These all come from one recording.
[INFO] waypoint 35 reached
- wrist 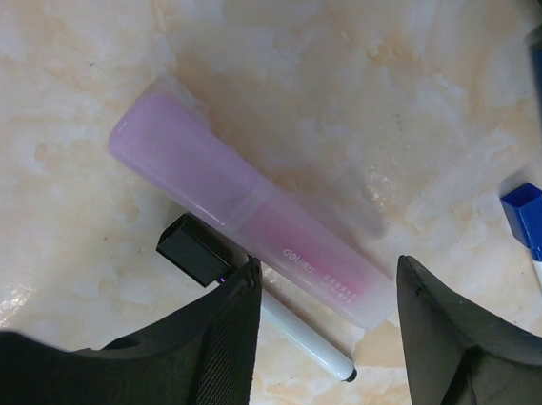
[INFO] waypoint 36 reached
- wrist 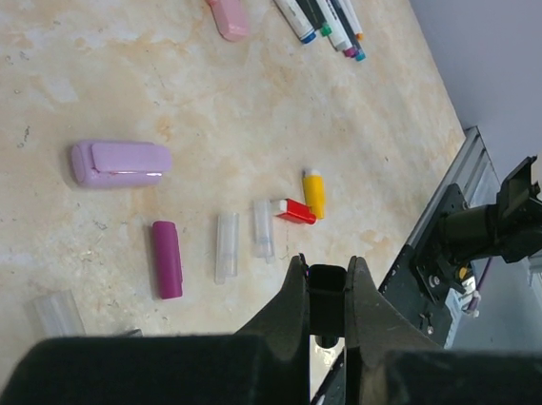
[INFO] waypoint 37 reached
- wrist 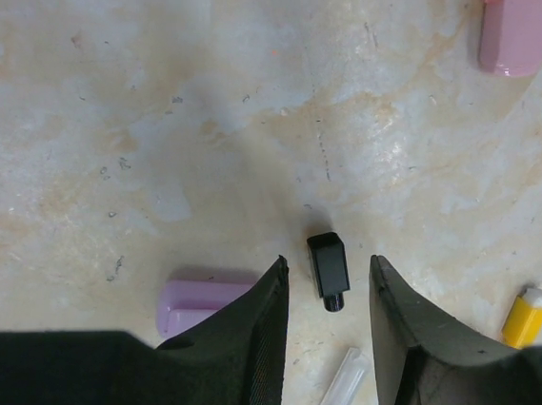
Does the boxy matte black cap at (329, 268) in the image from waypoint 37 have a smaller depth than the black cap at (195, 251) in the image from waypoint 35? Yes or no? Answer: No.
